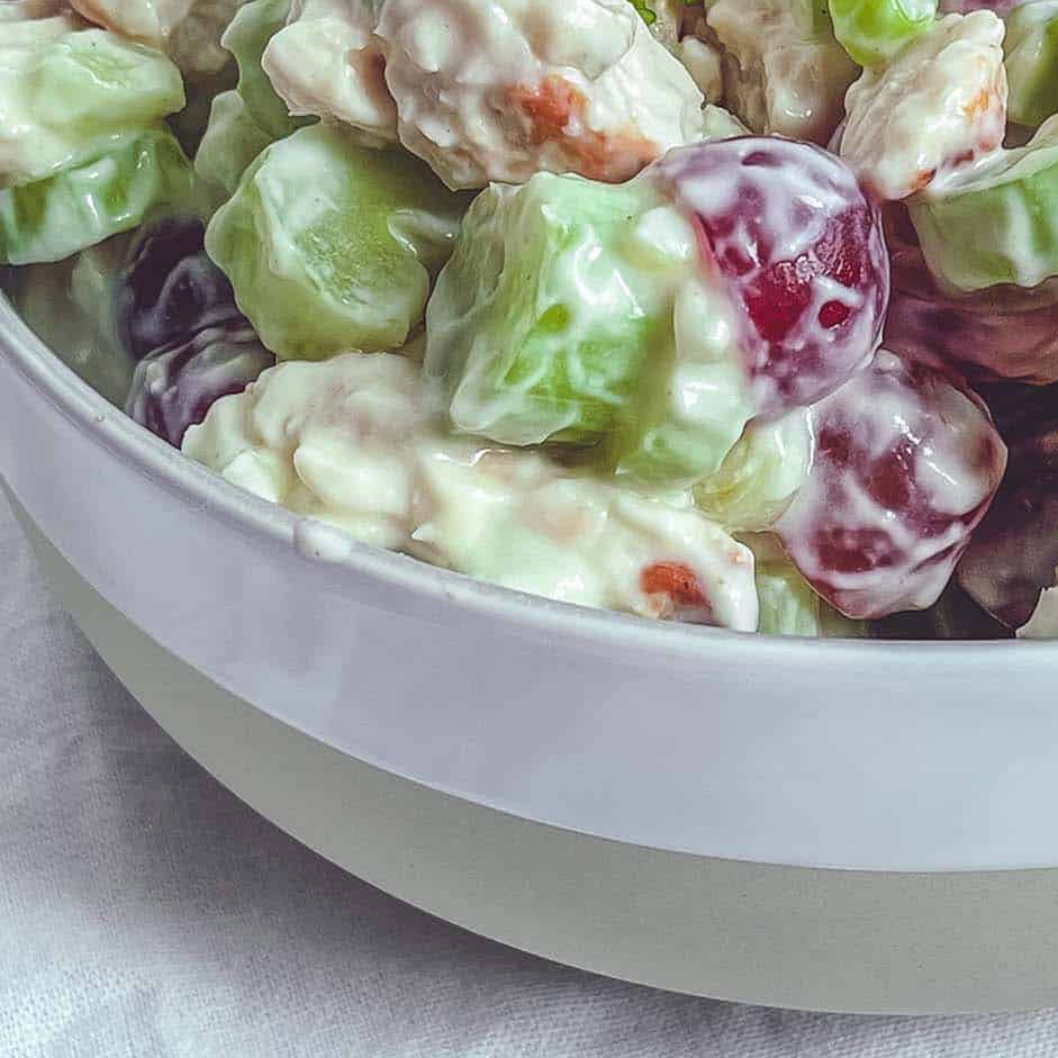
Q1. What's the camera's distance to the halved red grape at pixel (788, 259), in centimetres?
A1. Approx. 25.3 cm.

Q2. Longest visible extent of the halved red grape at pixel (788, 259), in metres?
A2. Approx. 0.020 m.

